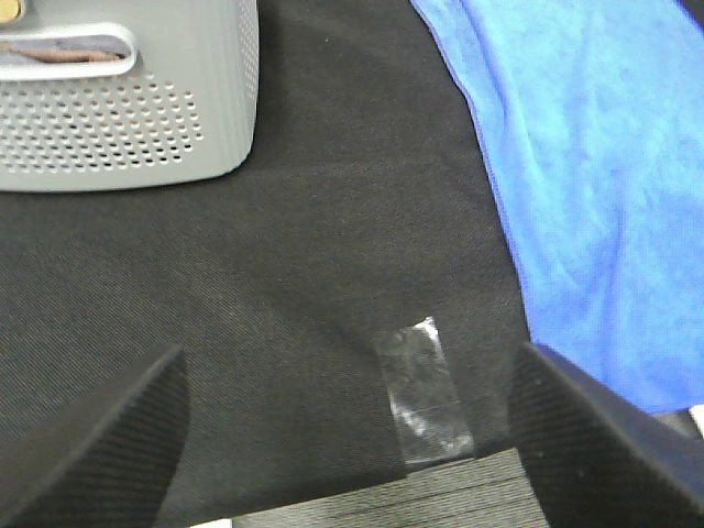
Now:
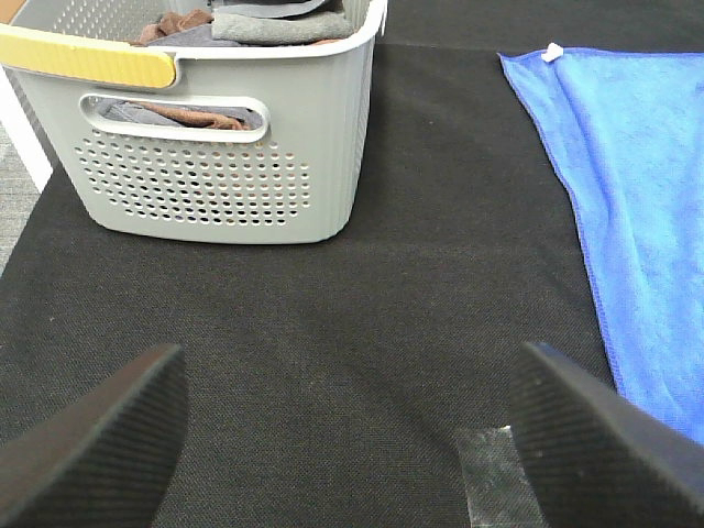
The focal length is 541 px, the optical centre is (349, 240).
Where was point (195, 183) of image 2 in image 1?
[73, 126]
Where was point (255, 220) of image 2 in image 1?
[149, 160]
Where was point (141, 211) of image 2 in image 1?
[22, 165]
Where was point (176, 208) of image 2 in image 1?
[60, 157]
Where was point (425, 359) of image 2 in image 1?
[340, 274]
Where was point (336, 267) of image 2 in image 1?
[243, 199]
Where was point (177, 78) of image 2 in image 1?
[23, 8]
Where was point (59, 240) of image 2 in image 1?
out of view
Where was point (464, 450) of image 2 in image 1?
[383, 351]
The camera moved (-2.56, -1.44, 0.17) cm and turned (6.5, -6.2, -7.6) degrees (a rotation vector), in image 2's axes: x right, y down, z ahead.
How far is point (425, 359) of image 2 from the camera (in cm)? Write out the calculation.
In image 1: (340, 274)
Lens distortion: small
Corrected for the turn = (340, 274) rotated by (-6.5, 6.2, 7.6) degrees = (390, 339)
Shift in x = 390 - 425 = -35 px
Pixels from centre = 390 - 349 = 41 px
Depth = (focal length × move right - pixels from centre × move ahead) / shift = (541 × (-2.56) - 41 × 0.17) / (-35) = (-1384.96 - 6.97) / (-35) = -1391.93 / (-35) = 39.8 cm
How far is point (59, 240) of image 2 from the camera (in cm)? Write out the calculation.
In image 1: out of view, so can't triangulate
Estimated depth ≈ 47.0 cm
